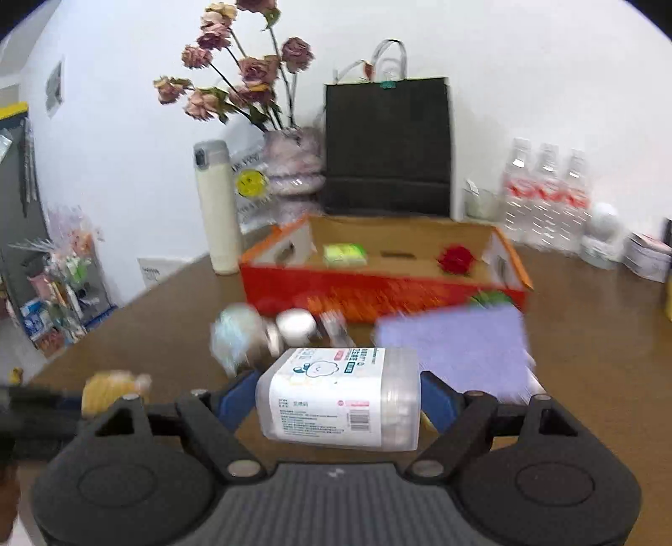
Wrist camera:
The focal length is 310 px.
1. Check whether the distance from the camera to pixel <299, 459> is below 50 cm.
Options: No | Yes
Yes
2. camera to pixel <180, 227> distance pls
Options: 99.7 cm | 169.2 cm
99.7 cm
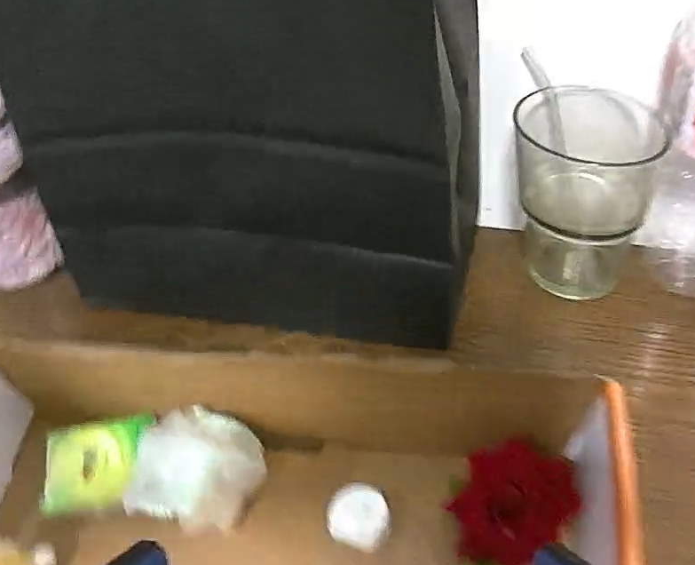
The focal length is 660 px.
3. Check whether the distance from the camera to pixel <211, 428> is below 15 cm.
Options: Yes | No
No
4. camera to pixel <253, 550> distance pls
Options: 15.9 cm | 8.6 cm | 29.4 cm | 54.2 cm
29.4 cm
